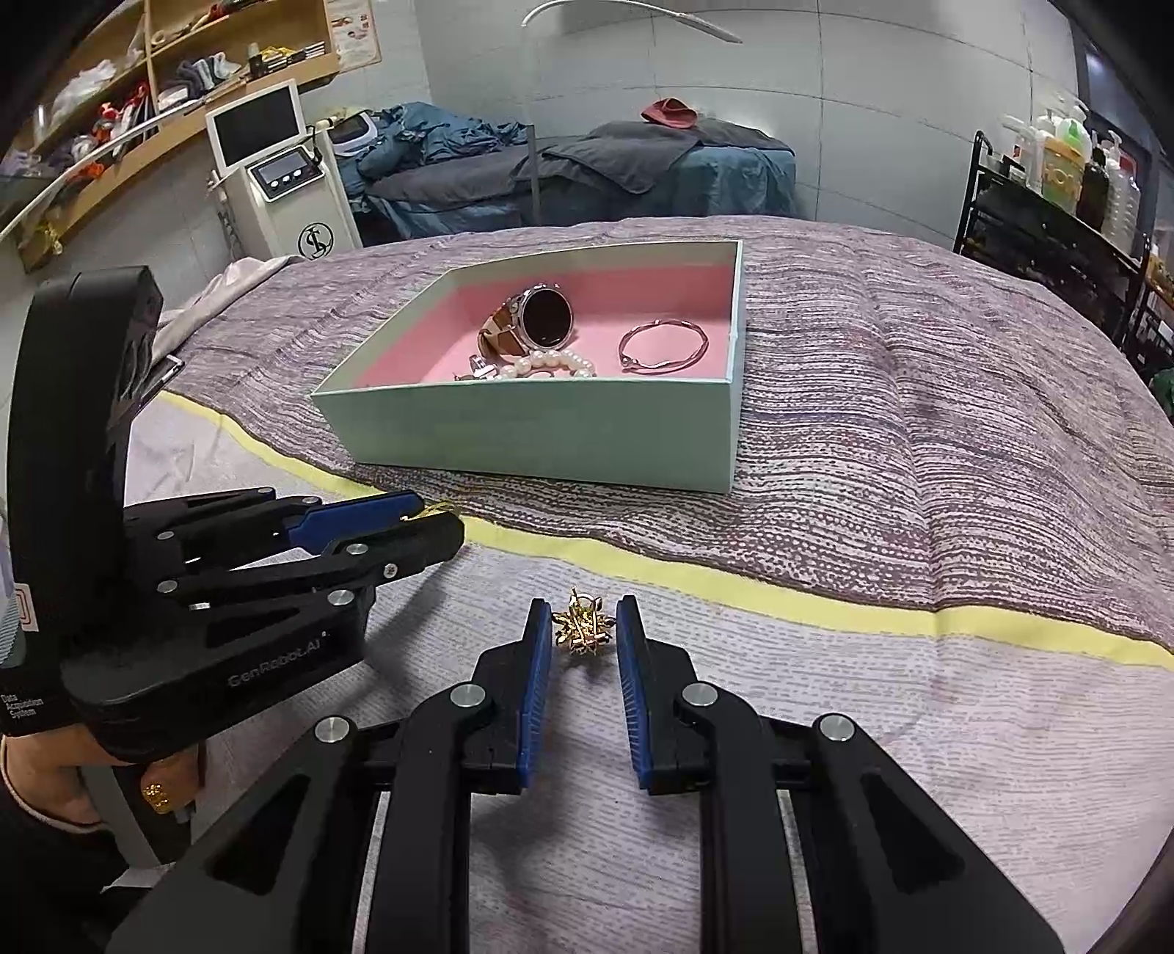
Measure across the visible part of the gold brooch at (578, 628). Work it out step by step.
Real size: about 1.7 cm
Opposite edges: (563, 647), (602, 601)
Apparent size = sqrt((602 - 563)^2 + (647 - 601)^2) = 60 px
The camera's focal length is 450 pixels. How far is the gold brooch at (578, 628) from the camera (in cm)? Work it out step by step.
Distance = focal length * real size / apparent size = 450 * 1.7 / 60 = 12.8 cm
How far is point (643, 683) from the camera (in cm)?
8.4
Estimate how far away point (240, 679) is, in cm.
6.7
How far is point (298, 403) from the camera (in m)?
0.286
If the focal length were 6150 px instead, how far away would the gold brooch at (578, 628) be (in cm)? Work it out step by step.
Distance = focal length * real size / apparent size = 6150 * 1.7 / 60 = 174.2 cm
